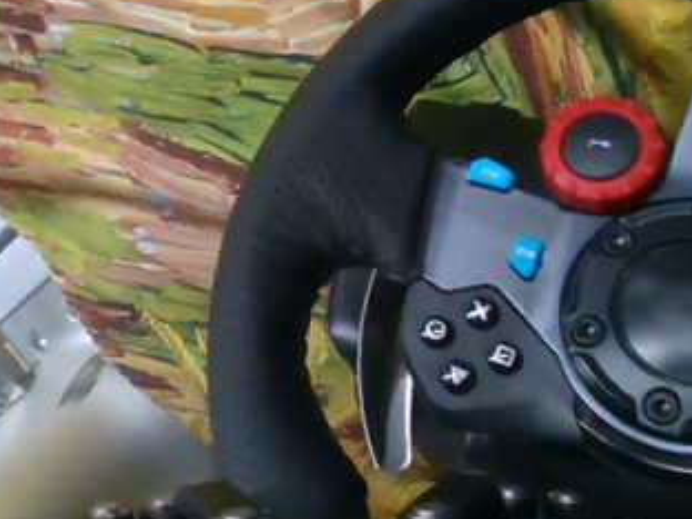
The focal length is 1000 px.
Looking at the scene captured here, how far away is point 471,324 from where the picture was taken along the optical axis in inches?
11.24

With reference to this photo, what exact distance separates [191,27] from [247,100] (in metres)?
0.046

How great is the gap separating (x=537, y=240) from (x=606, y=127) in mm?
38

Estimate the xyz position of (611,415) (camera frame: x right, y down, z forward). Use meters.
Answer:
(0.071, 0.042, 0.270)

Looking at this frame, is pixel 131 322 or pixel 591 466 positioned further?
pixel 131 322

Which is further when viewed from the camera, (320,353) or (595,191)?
(320,353)

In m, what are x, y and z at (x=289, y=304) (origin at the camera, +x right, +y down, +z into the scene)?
(-0.017, 0.013, 0.298)

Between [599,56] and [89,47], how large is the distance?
0.278 m

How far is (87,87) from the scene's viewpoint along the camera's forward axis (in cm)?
55.3

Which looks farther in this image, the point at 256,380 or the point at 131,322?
the point at 131,322

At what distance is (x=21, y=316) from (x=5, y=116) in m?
0.137

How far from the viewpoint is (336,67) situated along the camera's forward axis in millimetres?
311

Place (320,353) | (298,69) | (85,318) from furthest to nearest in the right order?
(85,318) → (320,353) → (298,69)

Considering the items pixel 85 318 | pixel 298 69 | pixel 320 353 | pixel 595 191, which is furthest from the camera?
pixel 85 318

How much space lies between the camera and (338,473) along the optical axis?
0.942 ft

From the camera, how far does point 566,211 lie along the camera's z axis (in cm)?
29.0

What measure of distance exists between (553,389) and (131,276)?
0.366m

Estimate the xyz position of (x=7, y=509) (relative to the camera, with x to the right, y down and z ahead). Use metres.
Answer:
(-0.177, 0.130, 0.534)

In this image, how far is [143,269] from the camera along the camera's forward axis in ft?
1.925

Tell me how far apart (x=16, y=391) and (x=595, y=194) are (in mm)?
465

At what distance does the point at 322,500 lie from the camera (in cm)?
28.1

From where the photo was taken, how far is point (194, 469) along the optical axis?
0.616m

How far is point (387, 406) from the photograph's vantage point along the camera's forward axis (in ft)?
1.104
